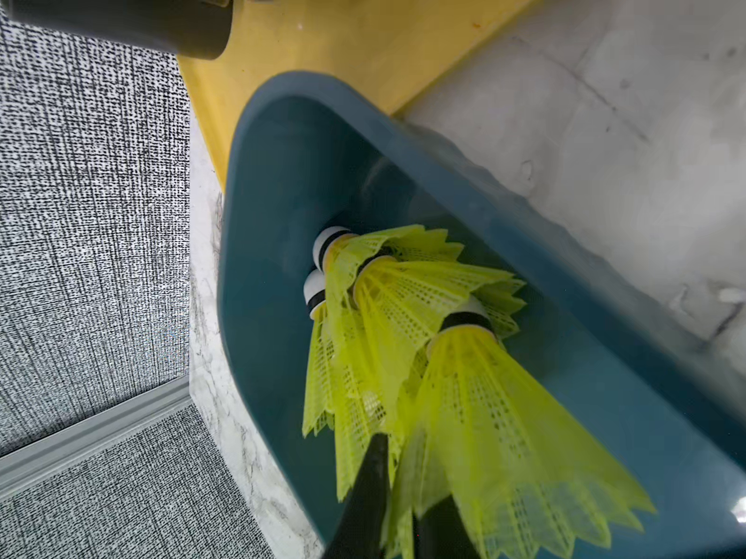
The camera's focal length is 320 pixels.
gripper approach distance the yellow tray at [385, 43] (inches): 4
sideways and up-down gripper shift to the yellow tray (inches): left: 0 / up: 4
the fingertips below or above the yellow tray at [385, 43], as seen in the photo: below
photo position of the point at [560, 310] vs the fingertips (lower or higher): higher
